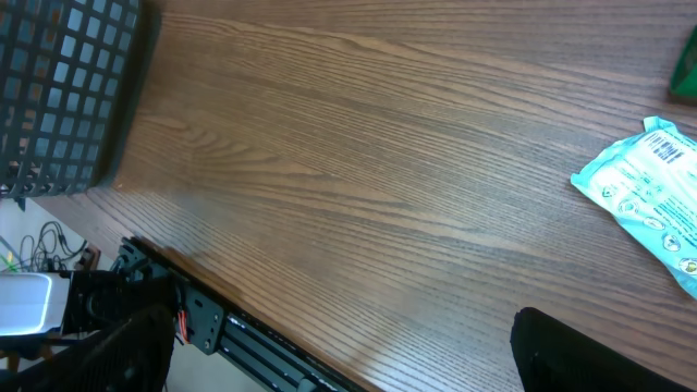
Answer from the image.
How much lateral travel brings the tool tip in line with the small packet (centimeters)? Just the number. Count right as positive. 21.7
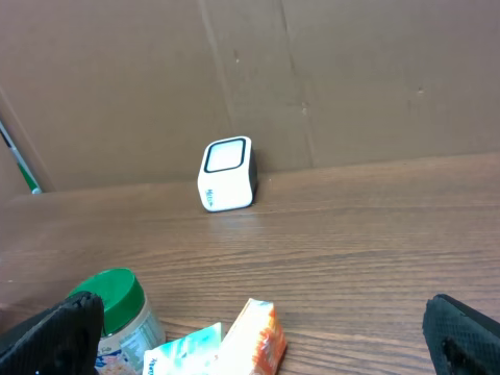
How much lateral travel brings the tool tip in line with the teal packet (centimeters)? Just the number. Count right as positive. -6.9
